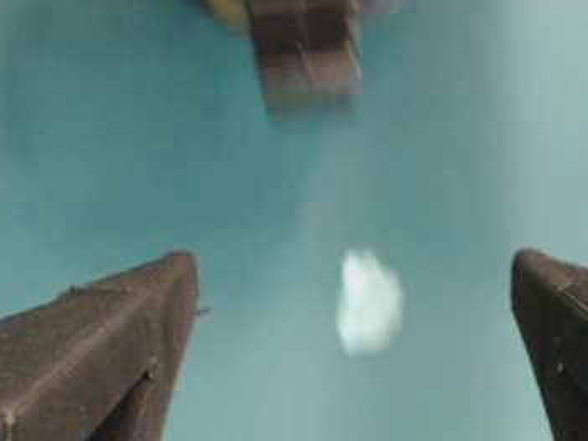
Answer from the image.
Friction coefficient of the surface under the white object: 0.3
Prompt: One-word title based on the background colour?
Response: Teal

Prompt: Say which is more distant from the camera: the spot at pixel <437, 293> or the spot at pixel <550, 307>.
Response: The spot at pixel <437, 293>

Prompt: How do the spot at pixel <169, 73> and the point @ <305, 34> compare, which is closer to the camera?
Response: The point @ <305, 34>

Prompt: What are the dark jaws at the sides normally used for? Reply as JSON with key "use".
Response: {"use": "gripping objects"}

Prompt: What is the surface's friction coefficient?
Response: 0.3

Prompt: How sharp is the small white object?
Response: Blurry and out of focus

